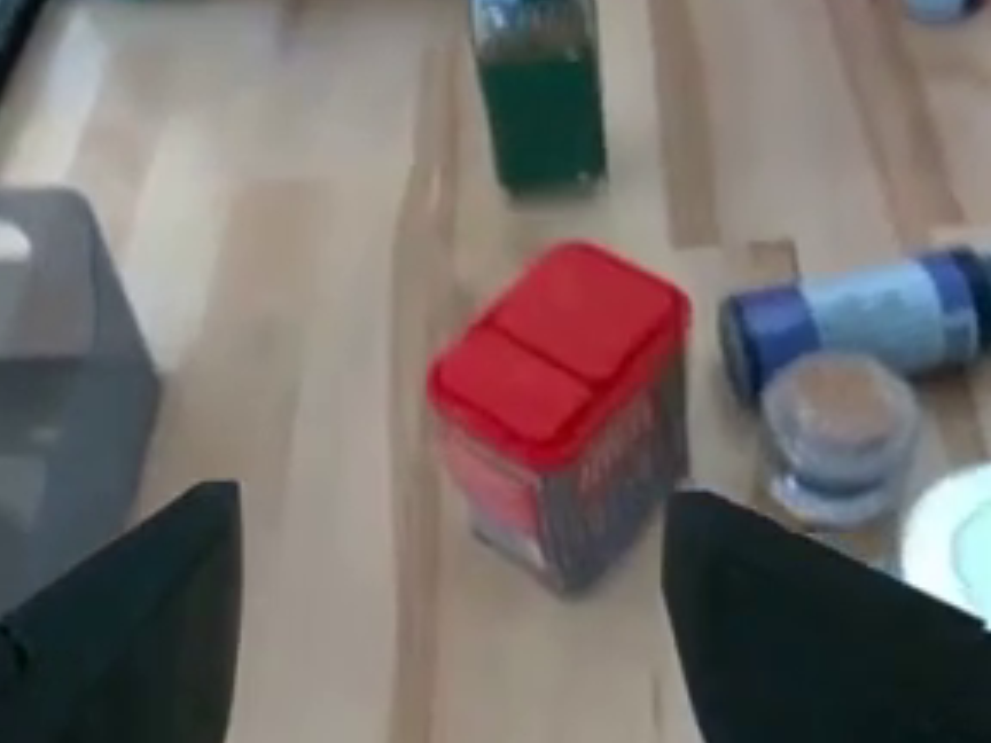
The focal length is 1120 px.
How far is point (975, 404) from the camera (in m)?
0.342
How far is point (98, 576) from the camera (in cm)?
8.4
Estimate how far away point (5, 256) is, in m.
0.485
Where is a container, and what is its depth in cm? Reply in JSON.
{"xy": [562, 376], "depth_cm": 28.4}
